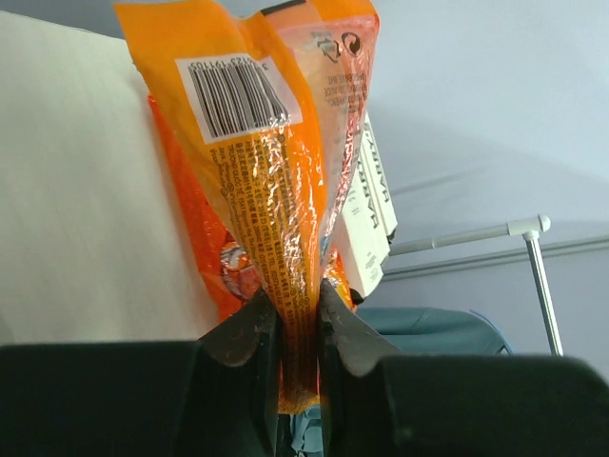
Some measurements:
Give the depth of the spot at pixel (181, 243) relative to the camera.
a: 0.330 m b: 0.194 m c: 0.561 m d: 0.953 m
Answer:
b
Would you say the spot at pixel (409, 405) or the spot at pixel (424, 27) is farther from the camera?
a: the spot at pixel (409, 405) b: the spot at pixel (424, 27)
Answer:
b
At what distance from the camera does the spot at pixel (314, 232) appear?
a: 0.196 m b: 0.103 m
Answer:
b
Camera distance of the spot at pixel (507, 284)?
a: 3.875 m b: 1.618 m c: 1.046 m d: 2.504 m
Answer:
c
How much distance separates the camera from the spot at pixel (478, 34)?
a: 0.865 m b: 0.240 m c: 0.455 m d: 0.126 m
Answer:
c
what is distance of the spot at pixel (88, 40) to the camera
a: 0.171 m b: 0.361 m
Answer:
a
